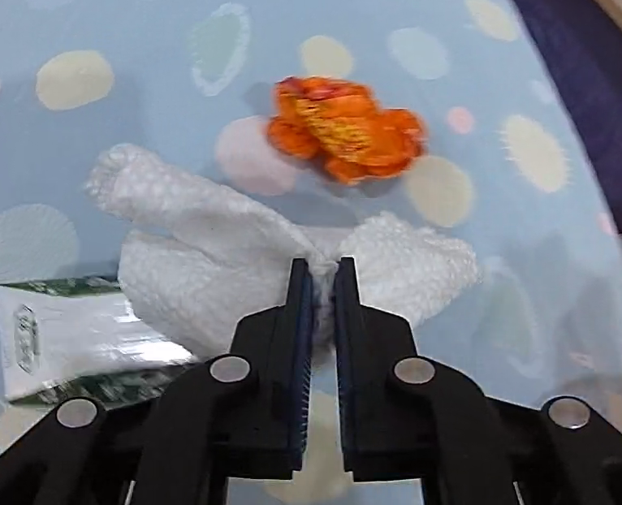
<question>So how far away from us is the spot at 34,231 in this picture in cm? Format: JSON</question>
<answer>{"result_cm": 21.5}</answer>
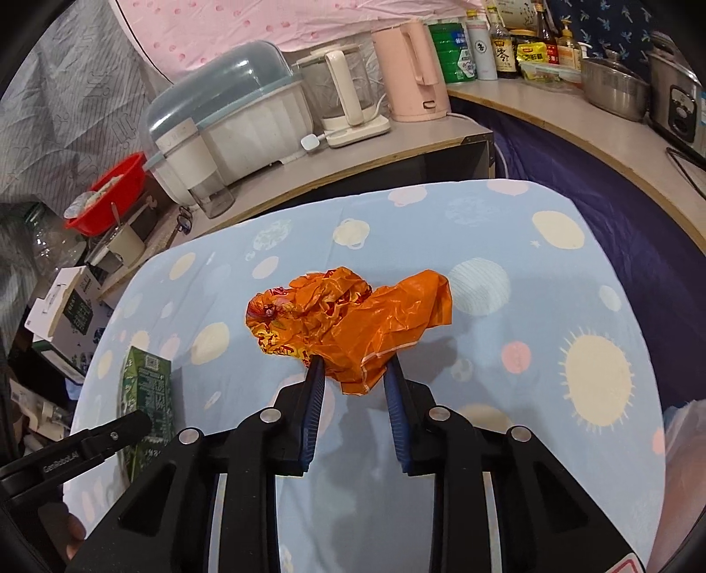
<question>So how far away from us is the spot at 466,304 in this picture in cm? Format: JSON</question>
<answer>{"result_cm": 17.0}</answer>
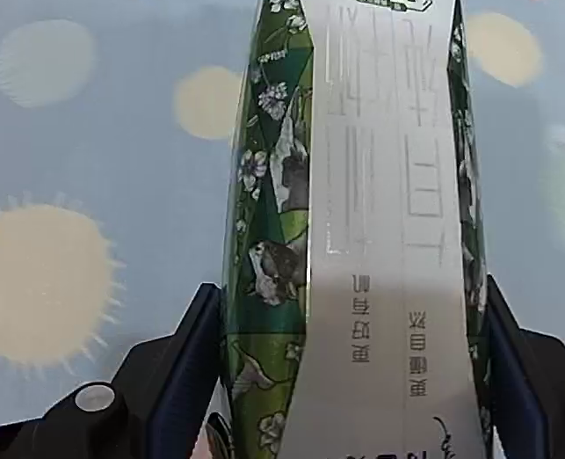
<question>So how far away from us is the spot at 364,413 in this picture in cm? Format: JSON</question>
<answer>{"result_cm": 8.6}</answer>
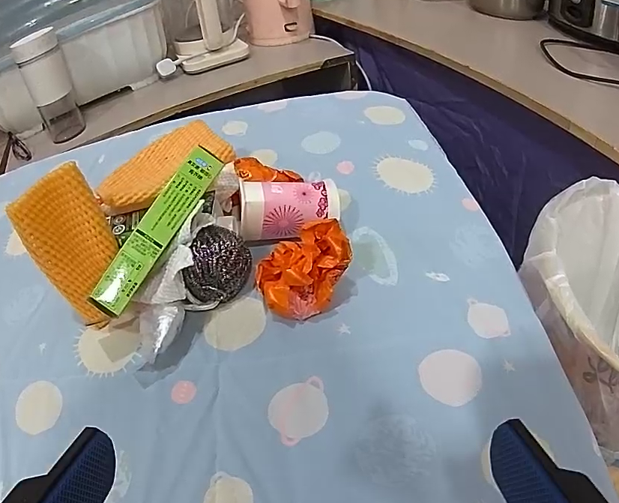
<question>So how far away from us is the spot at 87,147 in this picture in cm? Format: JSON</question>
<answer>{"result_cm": 61.8}</answer>
